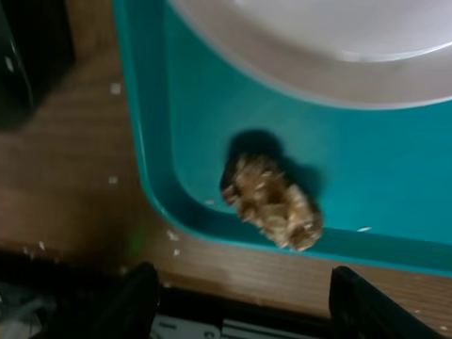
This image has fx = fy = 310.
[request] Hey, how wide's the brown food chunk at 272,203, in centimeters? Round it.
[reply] 3
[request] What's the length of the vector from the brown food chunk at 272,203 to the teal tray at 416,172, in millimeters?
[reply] 80
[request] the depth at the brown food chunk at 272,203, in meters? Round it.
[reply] 0.17
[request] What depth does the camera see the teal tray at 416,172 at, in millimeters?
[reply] 166
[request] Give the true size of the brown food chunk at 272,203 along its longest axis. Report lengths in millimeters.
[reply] 62
